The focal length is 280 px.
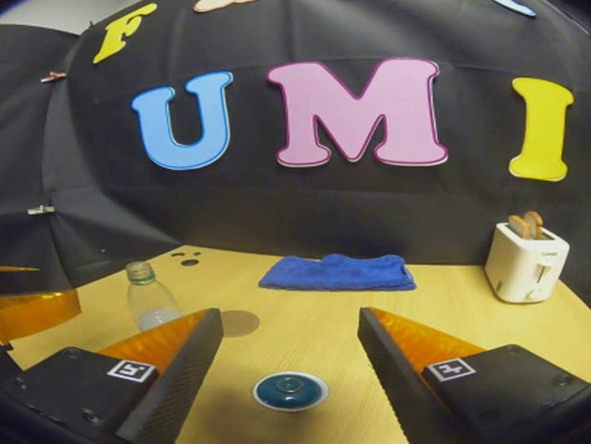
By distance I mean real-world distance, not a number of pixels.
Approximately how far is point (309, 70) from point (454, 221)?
53.4 cm

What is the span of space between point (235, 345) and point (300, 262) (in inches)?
12.98

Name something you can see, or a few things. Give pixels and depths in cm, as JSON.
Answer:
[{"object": "lidded teacup", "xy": [290, 391], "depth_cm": 28.4}, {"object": "coaster", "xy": [239, 323], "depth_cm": 49.9}, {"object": "desk", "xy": [323, 328], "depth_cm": 47.3}]

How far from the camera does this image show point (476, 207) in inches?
21.87

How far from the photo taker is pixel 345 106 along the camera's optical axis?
0.560m

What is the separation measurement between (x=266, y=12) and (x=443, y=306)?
918 mm

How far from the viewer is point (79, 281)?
2.600 feet

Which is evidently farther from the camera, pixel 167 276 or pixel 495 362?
pixel 167 276

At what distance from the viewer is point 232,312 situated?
1.758ft

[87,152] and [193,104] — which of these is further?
[87,152]

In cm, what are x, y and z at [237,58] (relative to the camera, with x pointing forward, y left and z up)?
(59.0, 15.0, 48.1)

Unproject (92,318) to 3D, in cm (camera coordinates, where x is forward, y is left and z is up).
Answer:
(46.4, 45.5, -25.1)

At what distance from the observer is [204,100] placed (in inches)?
25.09

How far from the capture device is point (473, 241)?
597mm

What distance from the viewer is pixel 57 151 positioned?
0.716 meters

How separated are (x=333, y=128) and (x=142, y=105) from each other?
23.06 inches

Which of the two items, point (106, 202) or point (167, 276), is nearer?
point (167, 276)

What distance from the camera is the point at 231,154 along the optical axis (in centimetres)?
67.0
